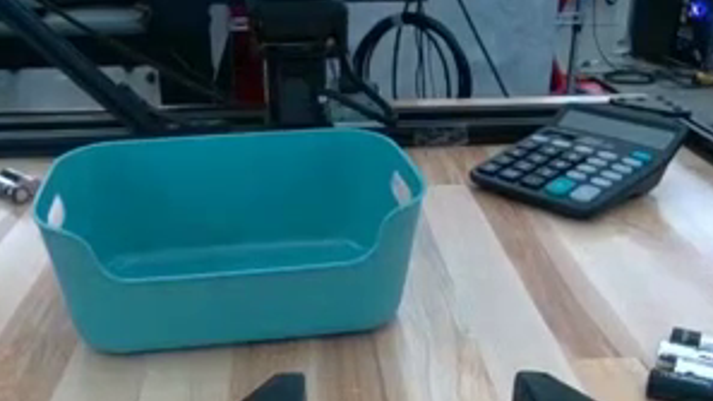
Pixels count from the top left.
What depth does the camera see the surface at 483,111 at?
84.2 centimetres.
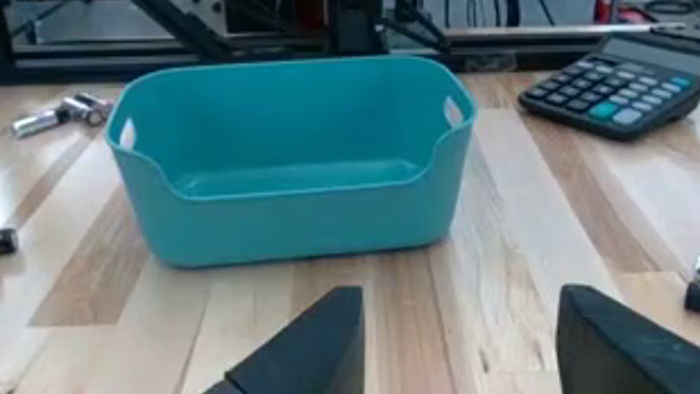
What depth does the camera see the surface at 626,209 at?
48.1 centimetres.
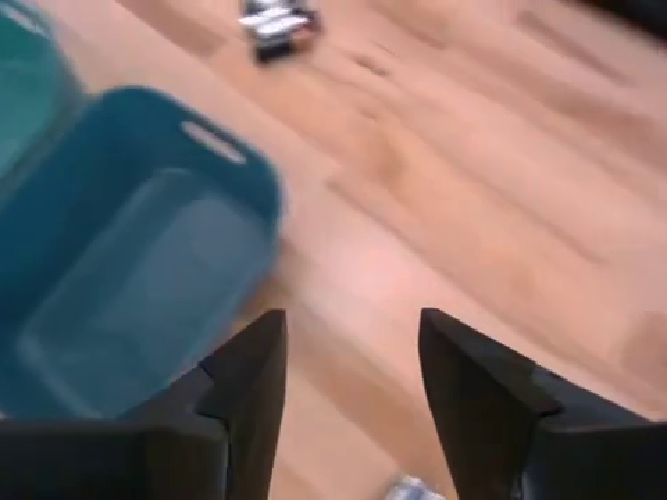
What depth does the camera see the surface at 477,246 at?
31.1 centimetres.
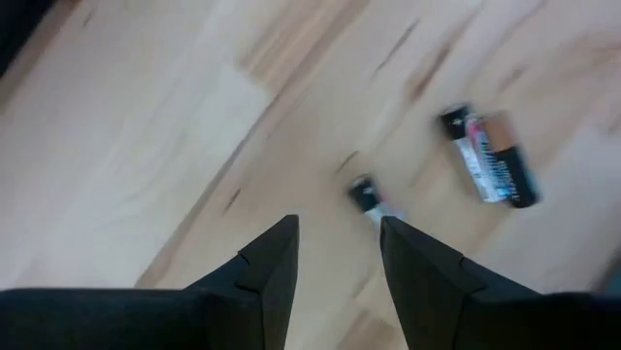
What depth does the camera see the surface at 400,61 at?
13.9 centimetres.
